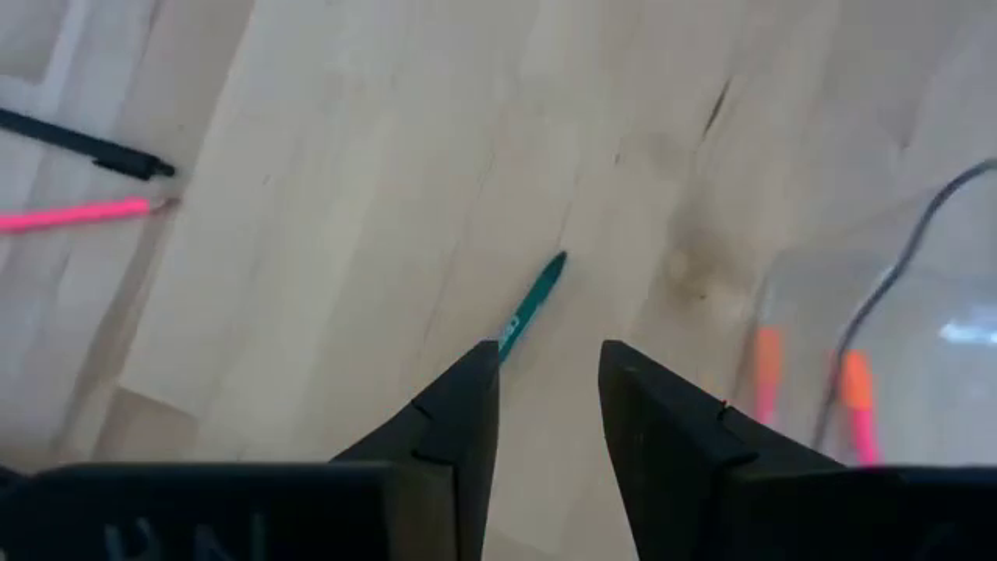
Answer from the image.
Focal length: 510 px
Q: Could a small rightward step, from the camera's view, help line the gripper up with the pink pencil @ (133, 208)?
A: no
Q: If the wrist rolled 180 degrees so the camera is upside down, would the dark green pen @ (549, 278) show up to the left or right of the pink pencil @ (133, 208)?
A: left
